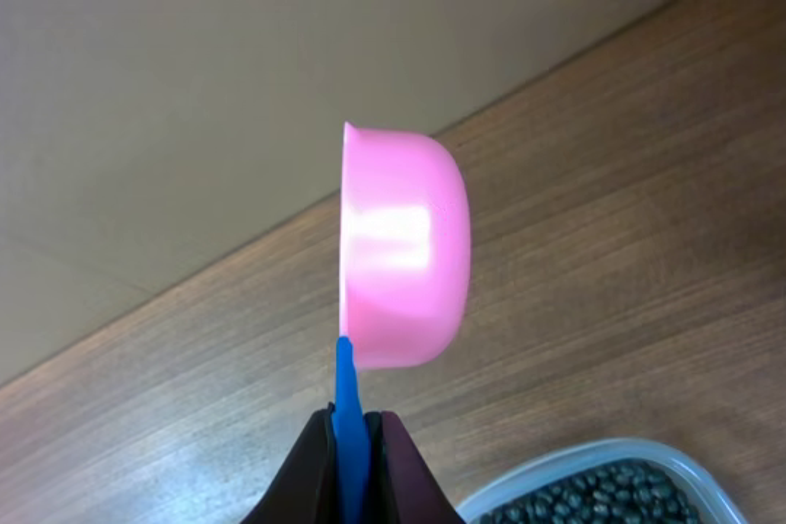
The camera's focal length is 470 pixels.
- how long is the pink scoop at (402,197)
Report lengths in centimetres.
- 5.9 cm.
